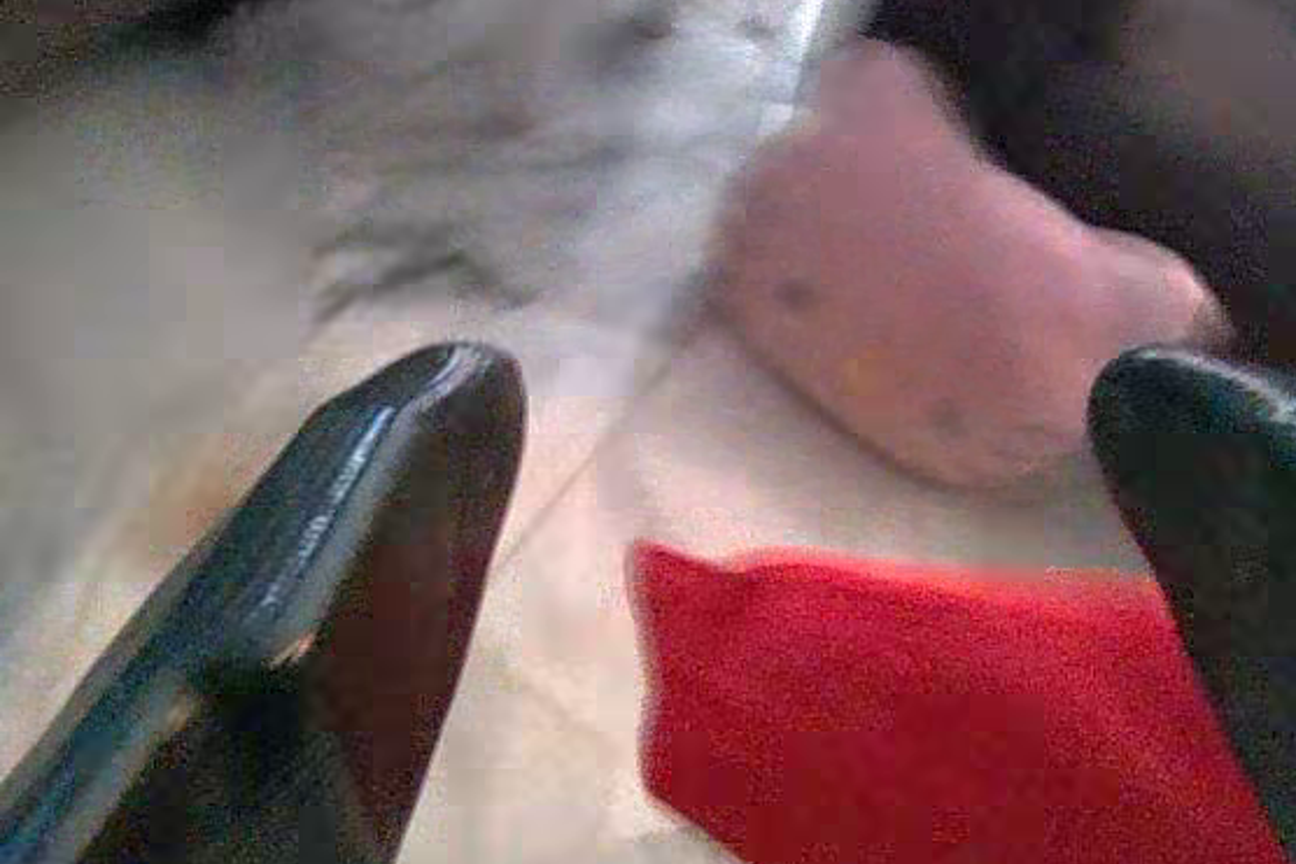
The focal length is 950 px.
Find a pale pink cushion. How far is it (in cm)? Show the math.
Location: (919, 287)
Opposite edges: (850, 430), (1033, 189)
Size in pixels = sqrt((1033 - 850)^2 + (430 - 189)^2) = 303 px
Real size ≈ 28.8 cm
Distance = focal length * real size / size in pixels = 950 * 28.8 / 303 = 90.3 cm
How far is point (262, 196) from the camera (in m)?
0.86
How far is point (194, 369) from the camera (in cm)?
77.8
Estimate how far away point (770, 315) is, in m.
0.92
